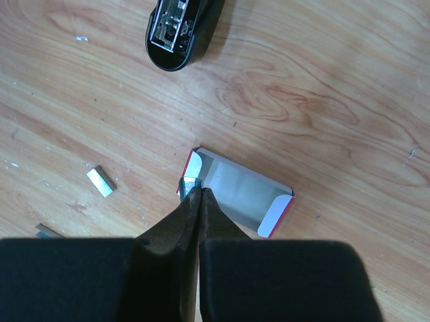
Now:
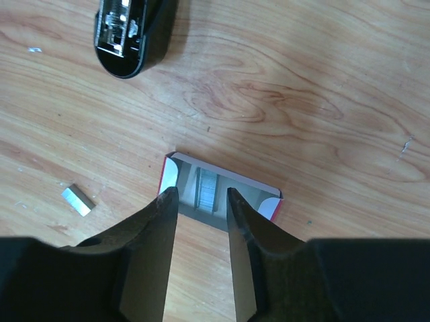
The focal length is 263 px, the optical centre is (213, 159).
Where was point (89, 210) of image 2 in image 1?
[111, 192]
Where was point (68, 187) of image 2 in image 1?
[93, 168]
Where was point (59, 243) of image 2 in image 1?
[75, 221]
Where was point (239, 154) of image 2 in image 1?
[260, 149]
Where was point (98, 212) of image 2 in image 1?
[118, 194]
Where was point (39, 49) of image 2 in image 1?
[86, 39]
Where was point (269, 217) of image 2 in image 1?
[281, 212]
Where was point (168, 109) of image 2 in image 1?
[200, 102]
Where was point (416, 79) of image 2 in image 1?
[427, 94]
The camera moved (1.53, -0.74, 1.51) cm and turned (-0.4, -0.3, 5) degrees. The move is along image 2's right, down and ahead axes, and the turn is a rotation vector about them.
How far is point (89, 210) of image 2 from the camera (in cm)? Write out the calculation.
Match in image 1: (111, 192)
Lens distortion: small
Corrected for the turn = (111, 192) rotated by (0.4, 0.3, -5) degrees = (116, 199)
Disparity in x = 116 − 89 = 27 px
Pixels from centre = 116 − 213 = -97 px
Depth = (focal length × move right − pixels from centre × move ahead) ÷ disparity = (263 × 1.53 − (-97) × 1.51) ÷ 27 = (402.39 − (-146.47)) ÷ 27 = 548.86 ÷ 27 = 20.3 cm
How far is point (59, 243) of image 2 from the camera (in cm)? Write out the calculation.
Match in image 1: (75, 221)
Lens distortion: small
Corrected for the turn = (75, 221) rotated by (0.4, 0.3, -5) degrees = (83, 231)
Disparity in x = 83 − 59 = 24 px
Pixels from centre = 83 − 213 = -130 px
Depth = (focal length × move right − pixels from centre × move ahead) ÷ disparity = (263 × 1.53 − (-130) × 1.51) ÷ 24 = (402.39 − (-196.3)) ÷ 24 = 598.69 ÷ 24 = 24.9 cm
